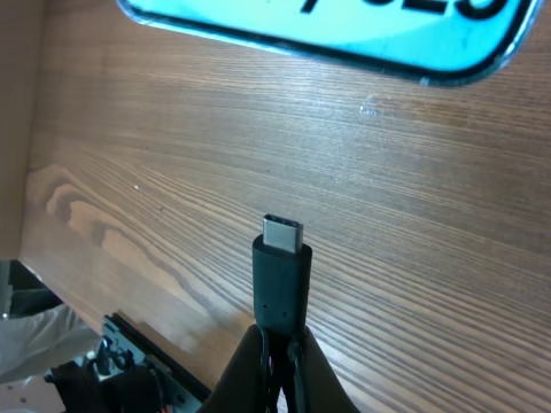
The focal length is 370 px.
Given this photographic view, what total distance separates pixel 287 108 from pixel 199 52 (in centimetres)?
16.4

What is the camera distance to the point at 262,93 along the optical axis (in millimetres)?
403

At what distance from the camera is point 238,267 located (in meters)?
0.424

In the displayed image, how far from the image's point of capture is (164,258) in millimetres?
506

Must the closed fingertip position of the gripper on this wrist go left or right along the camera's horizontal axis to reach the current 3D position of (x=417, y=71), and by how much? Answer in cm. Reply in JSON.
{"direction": "right", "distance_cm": 1.8}

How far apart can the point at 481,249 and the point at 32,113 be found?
86.0cm

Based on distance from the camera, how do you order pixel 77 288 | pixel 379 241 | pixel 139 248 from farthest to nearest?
pixel 77 288 > pixel 139 248 > pixel 379 241

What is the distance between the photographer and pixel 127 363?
1.643 ft

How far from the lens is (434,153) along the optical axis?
295 mm

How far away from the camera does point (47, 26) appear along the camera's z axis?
739 mm

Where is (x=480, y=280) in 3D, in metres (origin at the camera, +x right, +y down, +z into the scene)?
(0.153, 0.055, 0.275)

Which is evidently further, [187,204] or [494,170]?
[187,204]

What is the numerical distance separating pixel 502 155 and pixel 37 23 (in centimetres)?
86.0

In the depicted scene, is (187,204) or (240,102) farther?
(187,204)

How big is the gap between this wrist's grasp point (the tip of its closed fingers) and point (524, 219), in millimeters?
240

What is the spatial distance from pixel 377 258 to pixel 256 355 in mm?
267

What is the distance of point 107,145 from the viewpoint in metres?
0.595

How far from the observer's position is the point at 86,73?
2.101 feet

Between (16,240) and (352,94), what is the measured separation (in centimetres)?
81.9

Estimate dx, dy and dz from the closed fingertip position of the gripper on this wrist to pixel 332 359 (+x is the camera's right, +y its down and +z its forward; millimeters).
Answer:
(53, 110, 256)

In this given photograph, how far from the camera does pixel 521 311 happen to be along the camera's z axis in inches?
10.19

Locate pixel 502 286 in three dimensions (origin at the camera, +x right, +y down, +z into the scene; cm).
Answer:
(16.4, 5.8, 26.6)

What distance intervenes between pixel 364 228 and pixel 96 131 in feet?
1.611

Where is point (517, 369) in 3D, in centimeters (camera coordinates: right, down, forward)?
(17.2, 11.7, 26.1)

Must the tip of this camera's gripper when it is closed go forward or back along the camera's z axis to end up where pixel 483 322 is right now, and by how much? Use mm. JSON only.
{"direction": "forward", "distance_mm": 178}

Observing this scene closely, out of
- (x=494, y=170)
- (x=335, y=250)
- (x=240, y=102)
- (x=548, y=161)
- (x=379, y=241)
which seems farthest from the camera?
(x=240, y=102)

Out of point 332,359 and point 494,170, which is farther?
point 332,359
